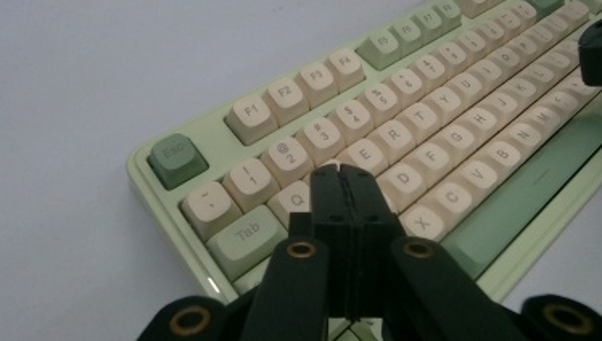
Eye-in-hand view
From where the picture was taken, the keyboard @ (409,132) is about 16.1 centimetres away.
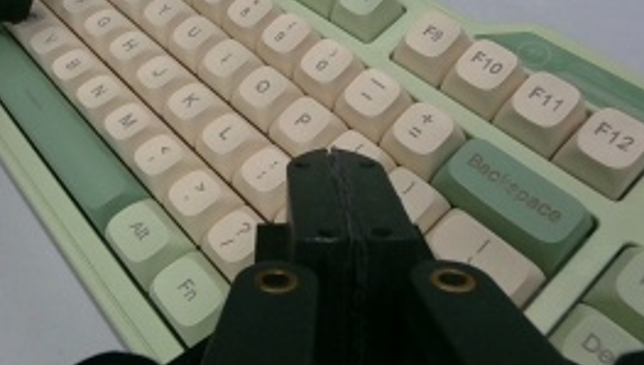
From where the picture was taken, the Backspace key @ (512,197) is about 13.3 centimetres away.
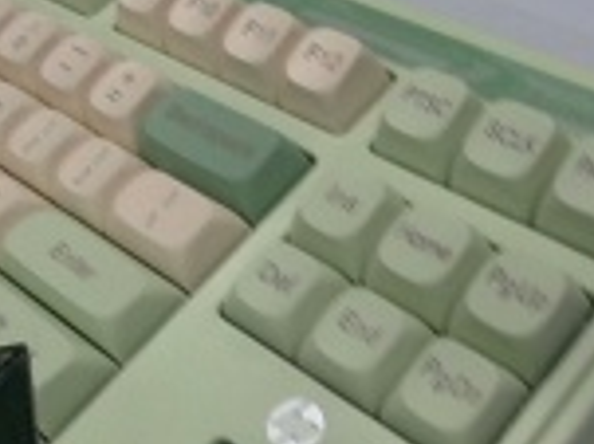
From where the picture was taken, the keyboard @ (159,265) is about 16.7 centimetres away.
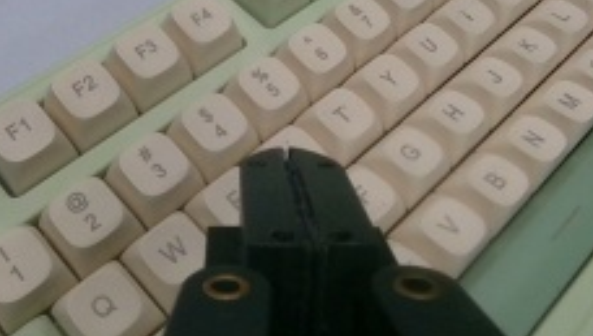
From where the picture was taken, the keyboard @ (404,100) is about 15.5 centimetres away.
